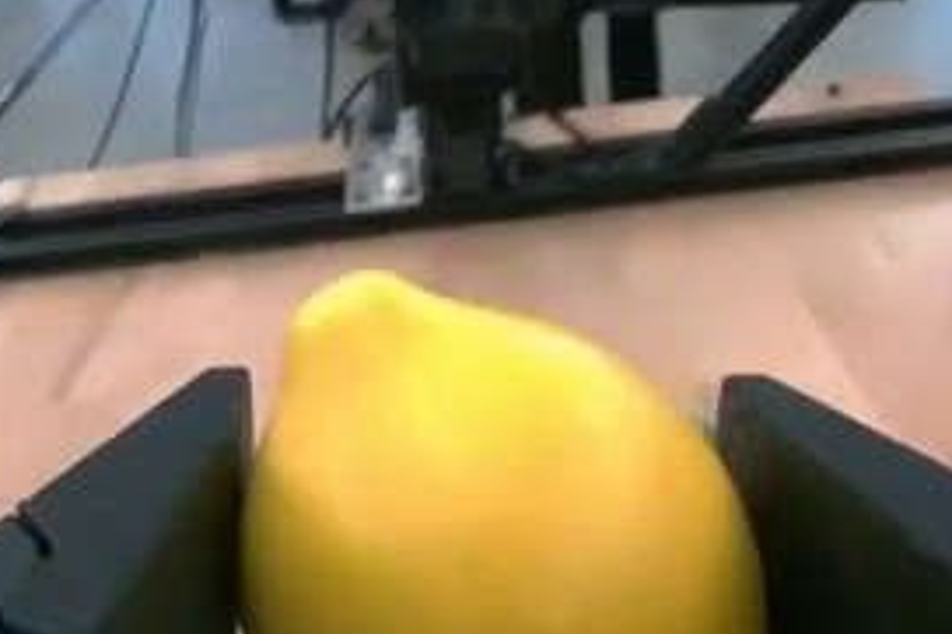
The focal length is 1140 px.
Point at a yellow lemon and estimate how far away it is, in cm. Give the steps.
Position in the image: (498, 544)
Edge pixels: (243, 563), (757, 563)
Size in the image = 757 - 243 = 514 px
Physical size ≈ 4.1 cm
Distance from the camera = focal length × physical size / size in the image = 1140 × 4.1 / 514 = 9.1 cm
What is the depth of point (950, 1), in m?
1.007
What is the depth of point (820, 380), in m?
0.556
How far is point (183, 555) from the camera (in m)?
0.078
